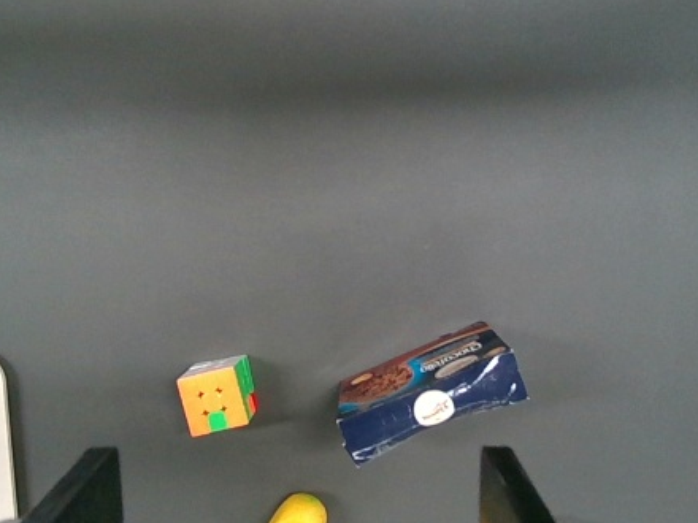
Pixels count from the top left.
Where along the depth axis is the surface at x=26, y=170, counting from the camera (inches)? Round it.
24 inches

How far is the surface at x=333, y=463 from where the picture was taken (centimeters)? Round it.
64 centimeters

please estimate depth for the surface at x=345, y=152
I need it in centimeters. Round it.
61 centimeters

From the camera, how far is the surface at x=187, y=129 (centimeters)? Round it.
61 centimeters

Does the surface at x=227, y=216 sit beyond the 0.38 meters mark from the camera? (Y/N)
Y

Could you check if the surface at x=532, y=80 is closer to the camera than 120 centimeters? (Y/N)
Y

